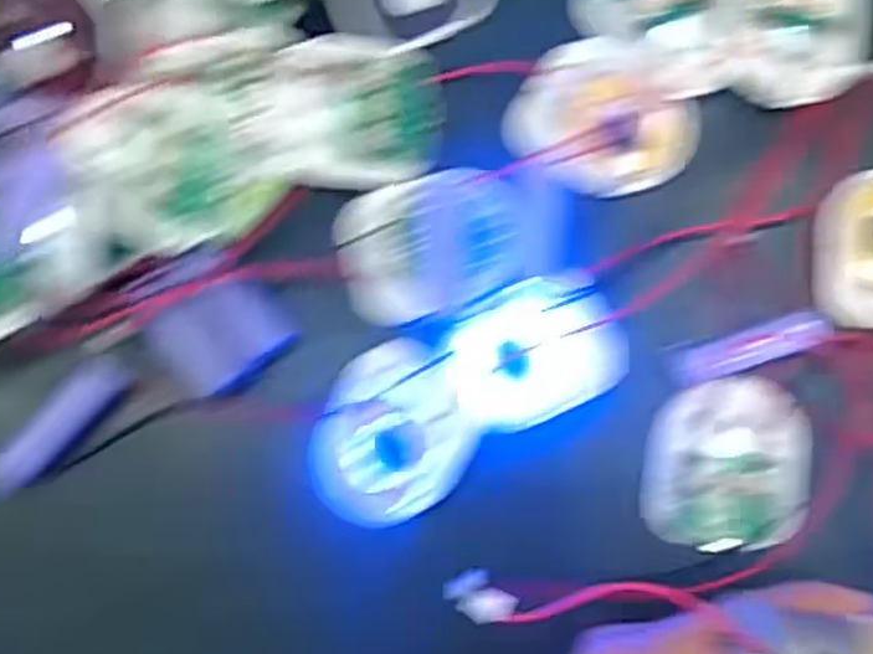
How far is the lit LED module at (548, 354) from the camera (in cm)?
30.9
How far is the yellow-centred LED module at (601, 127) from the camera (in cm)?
32.1
